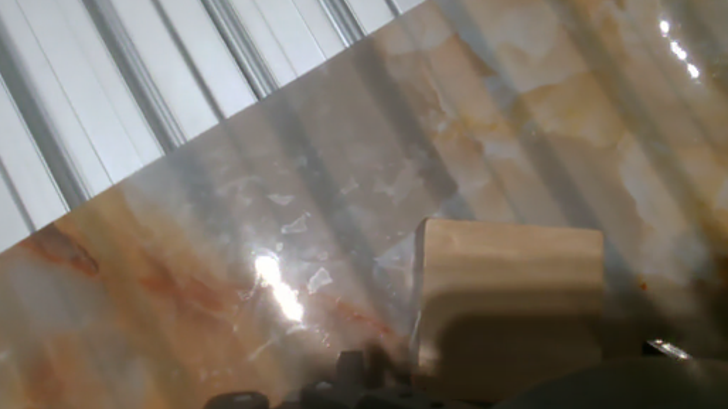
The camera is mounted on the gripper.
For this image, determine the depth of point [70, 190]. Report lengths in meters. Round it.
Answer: 0.28m
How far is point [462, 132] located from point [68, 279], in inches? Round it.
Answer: 7in
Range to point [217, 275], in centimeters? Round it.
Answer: 27cm
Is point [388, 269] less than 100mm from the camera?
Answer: nope
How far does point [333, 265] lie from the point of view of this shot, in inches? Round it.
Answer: 11in
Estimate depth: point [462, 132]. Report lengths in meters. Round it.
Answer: 0.28m
